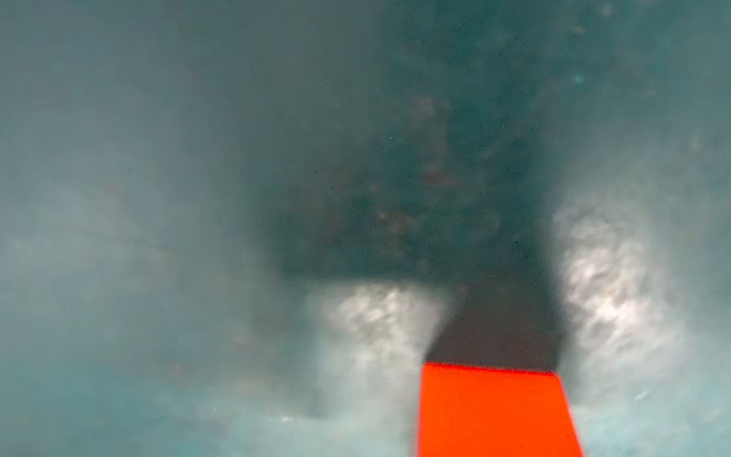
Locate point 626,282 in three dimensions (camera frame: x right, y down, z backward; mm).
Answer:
(52, 10, -81)

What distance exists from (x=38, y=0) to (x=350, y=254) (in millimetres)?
60

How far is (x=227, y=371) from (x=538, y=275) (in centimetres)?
7.1

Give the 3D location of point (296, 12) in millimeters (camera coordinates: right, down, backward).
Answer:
(-10, -31, -74)

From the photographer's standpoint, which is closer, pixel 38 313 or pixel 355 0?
pixel 355 0

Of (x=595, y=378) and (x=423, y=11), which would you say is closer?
(x=423, y=11)

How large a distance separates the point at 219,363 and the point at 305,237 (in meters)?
0.037

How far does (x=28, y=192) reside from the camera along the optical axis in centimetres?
9.5

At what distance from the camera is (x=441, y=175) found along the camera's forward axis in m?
0.080

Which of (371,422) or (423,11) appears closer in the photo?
(423,11)

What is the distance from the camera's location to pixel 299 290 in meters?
0.094

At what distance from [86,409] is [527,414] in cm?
10.2

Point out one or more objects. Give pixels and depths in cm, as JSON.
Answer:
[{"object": "mat", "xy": [93, 72], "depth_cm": 8.4}]

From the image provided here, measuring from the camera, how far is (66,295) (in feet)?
0.339

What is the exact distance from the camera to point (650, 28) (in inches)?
2.54

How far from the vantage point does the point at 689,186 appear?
0.237ft

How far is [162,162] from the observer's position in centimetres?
8.8

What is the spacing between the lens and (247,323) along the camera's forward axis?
0.326 feet
